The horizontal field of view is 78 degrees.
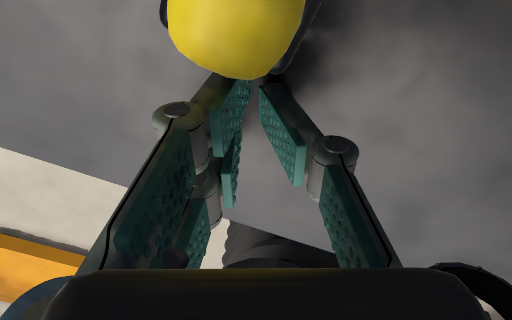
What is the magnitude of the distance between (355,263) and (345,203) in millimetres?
15

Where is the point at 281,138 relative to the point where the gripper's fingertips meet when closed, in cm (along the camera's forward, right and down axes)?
(-1.6, 0.8, 0.9)

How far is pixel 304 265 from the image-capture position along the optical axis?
0.543 metres

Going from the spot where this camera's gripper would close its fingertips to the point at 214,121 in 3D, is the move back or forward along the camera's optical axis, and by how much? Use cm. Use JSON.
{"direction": "back", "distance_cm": 3.6}

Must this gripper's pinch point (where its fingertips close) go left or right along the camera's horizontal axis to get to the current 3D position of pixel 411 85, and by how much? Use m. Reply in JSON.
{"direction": "right", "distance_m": 0.065}

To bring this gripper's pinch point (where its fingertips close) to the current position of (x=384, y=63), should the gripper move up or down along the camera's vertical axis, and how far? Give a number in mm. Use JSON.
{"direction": "up", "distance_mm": 22}

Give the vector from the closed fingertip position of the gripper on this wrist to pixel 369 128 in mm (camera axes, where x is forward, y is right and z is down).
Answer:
(19, 53, 2)

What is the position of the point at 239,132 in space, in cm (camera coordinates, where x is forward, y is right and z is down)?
(13.9, -0.7, -1.2)

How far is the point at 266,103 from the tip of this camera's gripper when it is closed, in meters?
0.007

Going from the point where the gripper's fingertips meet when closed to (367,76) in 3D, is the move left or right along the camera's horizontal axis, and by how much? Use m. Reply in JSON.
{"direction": "right", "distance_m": 0.046}

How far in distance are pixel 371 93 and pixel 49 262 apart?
7.317 ft

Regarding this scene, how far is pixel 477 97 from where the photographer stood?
135 millimetres

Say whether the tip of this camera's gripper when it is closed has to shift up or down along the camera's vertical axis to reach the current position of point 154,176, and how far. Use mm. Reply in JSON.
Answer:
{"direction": "down", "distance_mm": 21}

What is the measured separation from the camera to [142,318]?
0.021 metres

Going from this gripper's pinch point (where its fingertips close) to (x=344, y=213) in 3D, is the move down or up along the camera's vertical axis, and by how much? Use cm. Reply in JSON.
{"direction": "down", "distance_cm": 3.1}

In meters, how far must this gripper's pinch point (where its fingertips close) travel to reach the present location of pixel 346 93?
0.041

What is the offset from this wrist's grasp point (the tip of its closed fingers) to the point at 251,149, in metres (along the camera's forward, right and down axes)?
(0.034, -0.003, 0.012)

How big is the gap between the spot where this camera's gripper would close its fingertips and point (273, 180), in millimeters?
57

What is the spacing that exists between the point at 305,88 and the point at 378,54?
0.032 metres

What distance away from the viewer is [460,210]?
183 mm
